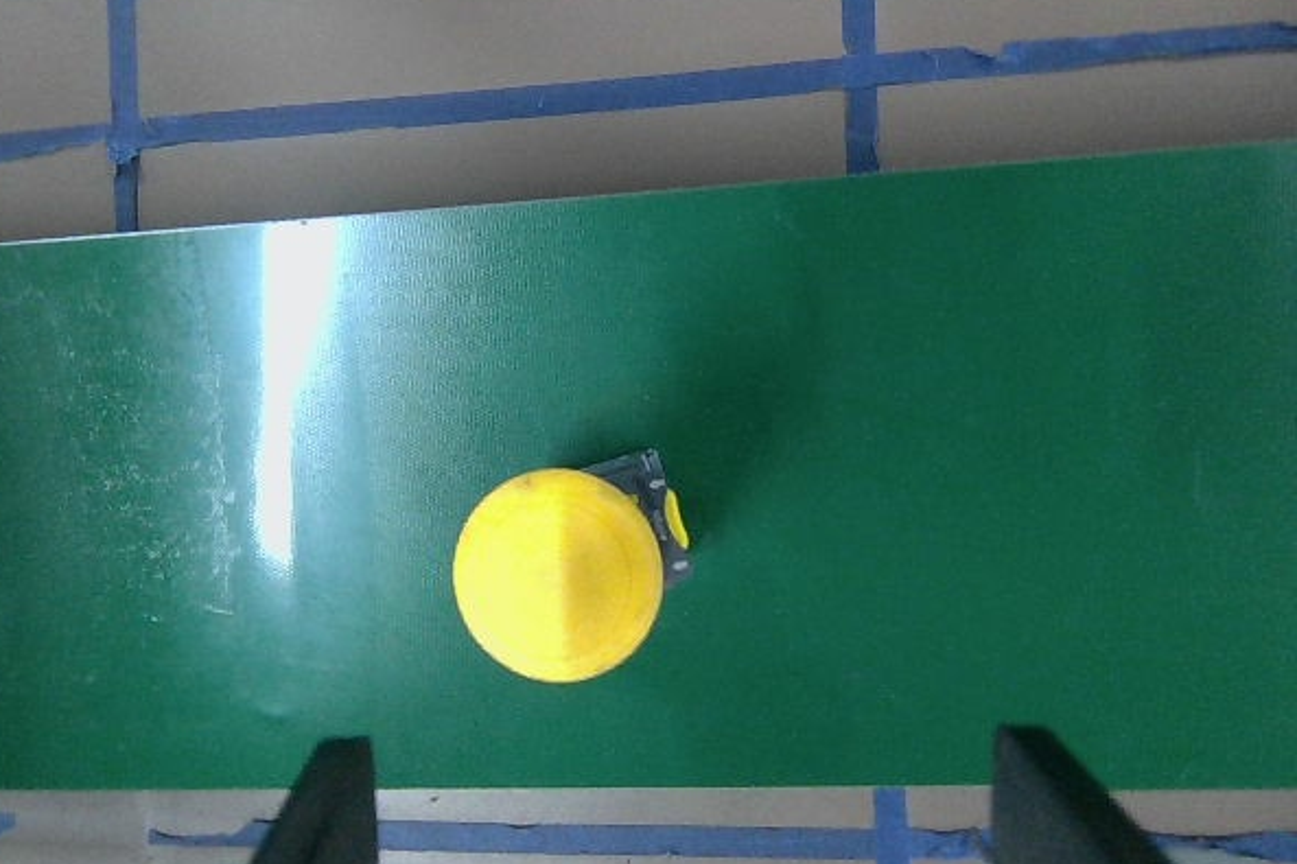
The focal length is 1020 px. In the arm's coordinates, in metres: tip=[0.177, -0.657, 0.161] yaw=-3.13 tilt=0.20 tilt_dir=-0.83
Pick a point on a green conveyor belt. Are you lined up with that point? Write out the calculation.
Green conveyor belt: pixel (970, 414)
Where the gripper would land: (702, 630)
Gap right in the picture ~ 0.065 m
Gap up in the picture ~ 0.053 m
Picture right, in the arm's axes = (cos(yaw), sin(yaw)) = (cos(-3.13), sin(-3.13)) = (-1.000, -0.012)
Picture up, in the arm's axes = (-sin(yaw), cos(yaw)) = (0.012, -1.000)
Move = gap right * picture right + gap up * picture up = 0.065 * (-1.000, -0.012) + 0.053 * (0.012, -1.000) = (-0.064, -0.054) m
New position = tip + move = (0.177, -0.657) + (-0.064, -0.054) = (0.113, -0.711) m
Distance to move = sqrt((-0.064)**2 + (-0.054)**2) = 0.084 m
Lined up (within 0.02 m)? 0.084 >= 0.02, so no
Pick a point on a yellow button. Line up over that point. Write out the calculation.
Yellow button: pixel (556, 578)
Where the gripper would land: (702, 630)
Gap right in the picture ~ -0.026 m
Gap up in the picture ~ 0.022 m
Picture right, in the arm's axes = (cos(yaw), sin(yaw)) = (cos(-3.13), sin(-3.13)) = (-1.000, -0.012)
Picture up, in the arm's axes = (-sin(yaw), cos(yaw)) = (0.012, -1.000)
Move = gap right * picture right + gap up * picture up = -0.026 * (-1.000, -0.012) + 0.022 * (0.012, -1.000) = (0.026, -0.022) m
New position = tip + move = (0.177, -0.657) + (0.026, -0.022) = (0.203, -0.679) m
Distance to move = sqrt(0.026**2 + (-0.022)**2) = 0.034 m
Already lined up (within 0.02 m)? 0.034 >= 0.02, so no
